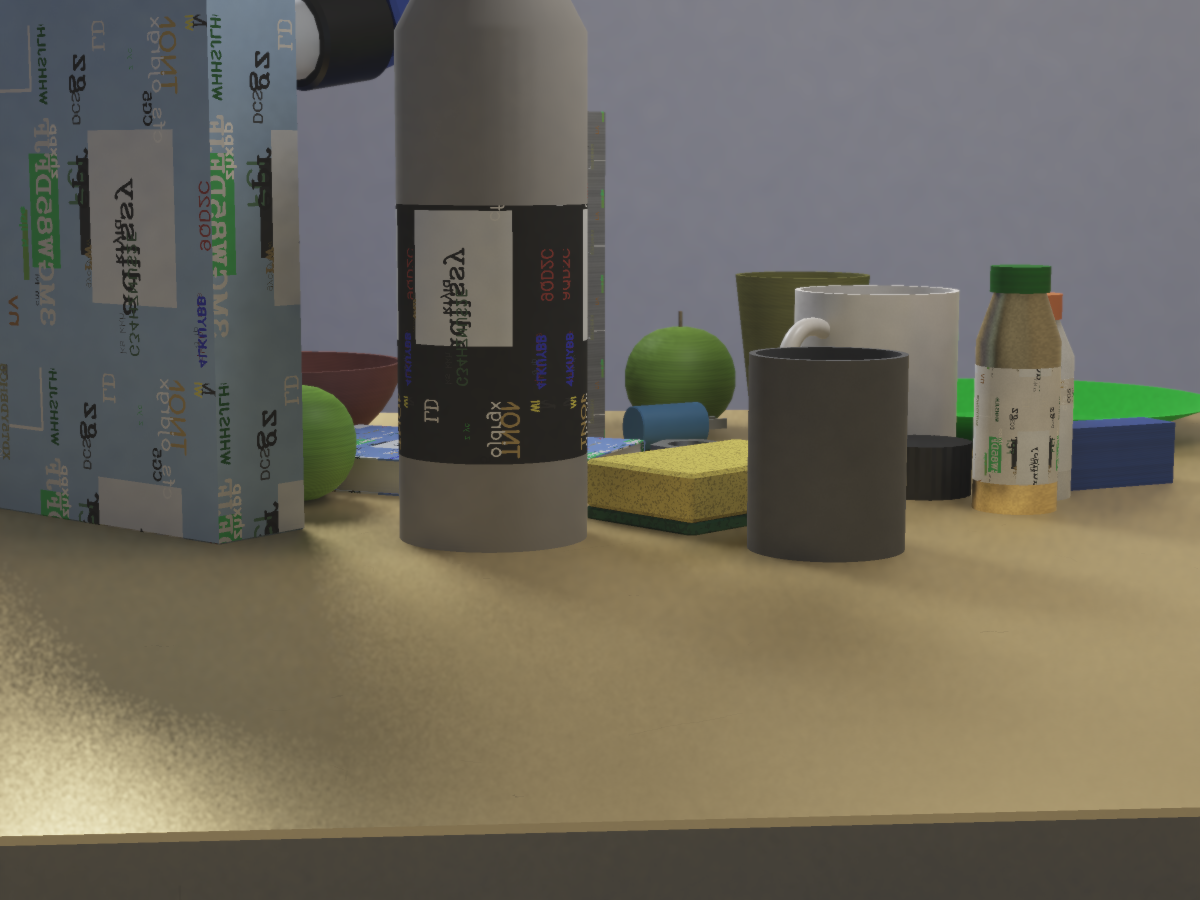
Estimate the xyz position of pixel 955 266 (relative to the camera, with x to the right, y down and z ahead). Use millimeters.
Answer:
(613, -316, 3619)

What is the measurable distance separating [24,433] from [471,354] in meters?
0.256

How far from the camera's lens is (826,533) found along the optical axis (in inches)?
36.19

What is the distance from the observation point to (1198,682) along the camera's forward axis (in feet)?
2.324

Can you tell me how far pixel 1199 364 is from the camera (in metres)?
3.498

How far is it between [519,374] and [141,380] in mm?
185

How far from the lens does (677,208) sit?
3780mm

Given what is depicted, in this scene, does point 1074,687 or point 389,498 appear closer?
point 1074,687

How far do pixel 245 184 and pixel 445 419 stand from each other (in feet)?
0.466

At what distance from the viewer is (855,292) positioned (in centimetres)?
121.7

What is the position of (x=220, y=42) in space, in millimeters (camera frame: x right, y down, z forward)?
(-169, -182, 936)

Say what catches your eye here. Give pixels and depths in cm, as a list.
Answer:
- block [1122, 453]: 113.4 cm
- sponge [672, 488]: 99.0 cm

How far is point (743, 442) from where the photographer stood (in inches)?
43.06

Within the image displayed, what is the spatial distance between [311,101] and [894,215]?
3.780ft

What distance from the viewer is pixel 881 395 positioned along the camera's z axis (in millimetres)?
917

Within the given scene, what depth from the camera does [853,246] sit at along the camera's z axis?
3.677 m

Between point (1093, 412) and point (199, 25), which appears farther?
point (1093, 412)
